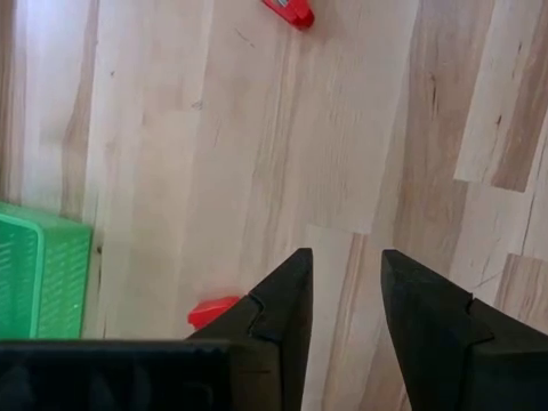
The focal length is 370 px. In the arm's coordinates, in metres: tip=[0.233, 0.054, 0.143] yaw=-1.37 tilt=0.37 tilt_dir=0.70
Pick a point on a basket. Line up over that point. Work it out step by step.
Basket: pixel (16, 247)
Going straight down, the gripper lands at: (369, 232)
Gap right in the image: about -0.292 m
Gap up in the image: about -0.015 m
Image right, in the arm's axes = (cos(yaw), sin(yaw)) = (cos(-1.37), sin(-1.37)) = (0.199, -0.980)
Image up, in the arm's axes = (-sin(yaw), cos(yaw)) = (0.980, 0.199)
Move = gap right * image right + gap up * image up = -0.292 * (0.199, -0.980) + (-0.015) * (0.980, 0.199) = (-0.073, 0.283) m
Goal = tip + move = (0.233, 0.054) + (-0.073, 0.283) = (0.160, 0.337) m
Length of the move = sqrt((-0.073)^2 + 0.283^2) = 0.292 m
Lined up before moving (within 0.02 m)? 0.292 >= 0.02, so no
